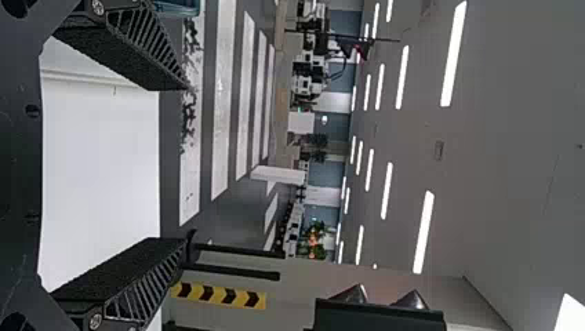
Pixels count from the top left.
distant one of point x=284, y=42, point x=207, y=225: Point x=284, y=42.
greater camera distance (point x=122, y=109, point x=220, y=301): Point x=220, y=301.
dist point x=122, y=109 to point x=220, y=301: 7.4 feet.
